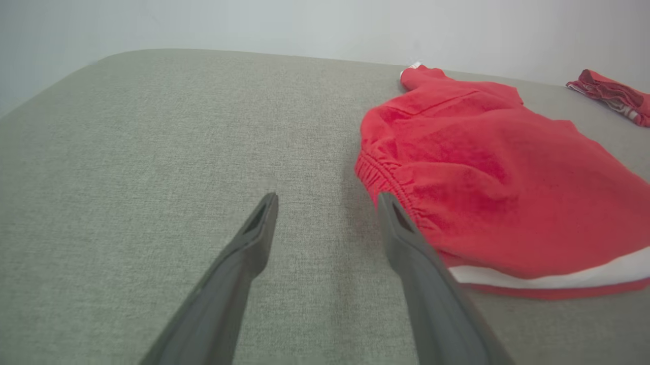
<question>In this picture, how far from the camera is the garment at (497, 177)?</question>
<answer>About 0.168m.</answer>
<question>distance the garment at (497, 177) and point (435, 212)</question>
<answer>About 0.064m.</answer>
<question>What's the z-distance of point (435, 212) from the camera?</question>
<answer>About 0.144m.</answer>
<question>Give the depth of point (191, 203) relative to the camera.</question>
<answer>About 0.174m.</answer>
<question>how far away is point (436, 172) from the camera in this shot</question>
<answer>About 0.150m.</answer>
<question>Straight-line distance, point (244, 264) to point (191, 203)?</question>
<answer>About 0.122m.</answer>
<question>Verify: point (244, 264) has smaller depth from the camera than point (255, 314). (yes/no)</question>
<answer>Yes.</answer>
